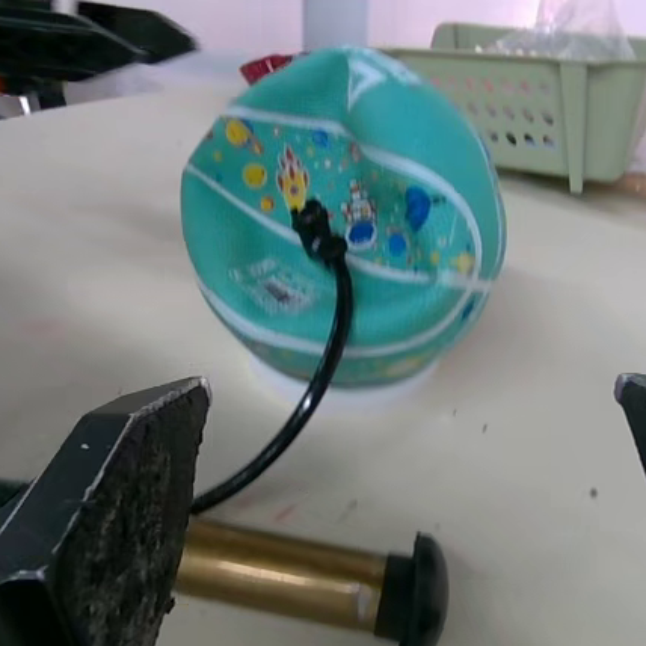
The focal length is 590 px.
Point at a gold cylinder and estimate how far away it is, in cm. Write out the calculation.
Pixel: (269, 572)
Edges: (273, 612), (288, 538)
Span in pixels = √((288 - 273)² + (612 - 538)²) = 76 px
Physical span ≈ 2.6 cm
Depth = focal length × physical span / span in pixels = 590 × 2.6 / 76 = 20.2 cm
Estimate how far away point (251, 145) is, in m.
0.312
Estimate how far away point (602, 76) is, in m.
0.495
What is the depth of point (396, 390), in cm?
33.0
